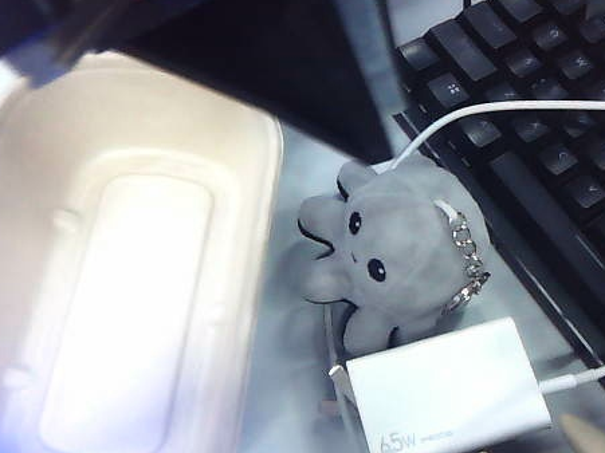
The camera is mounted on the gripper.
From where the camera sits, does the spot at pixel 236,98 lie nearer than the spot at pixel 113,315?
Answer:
yes
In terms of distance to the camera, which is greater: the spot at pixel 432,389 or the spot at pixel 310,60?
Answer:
spot at pixel 432,389
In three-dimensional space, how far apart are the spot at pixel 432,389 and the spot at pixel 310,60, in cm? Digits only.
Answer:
13.2
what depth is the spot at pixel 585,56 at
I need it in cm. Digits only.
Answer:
27.8
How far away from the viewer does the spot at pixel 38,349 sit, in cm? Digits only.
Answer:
25.8
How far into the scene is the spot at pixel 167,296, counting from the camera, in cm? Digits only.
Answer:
26.7
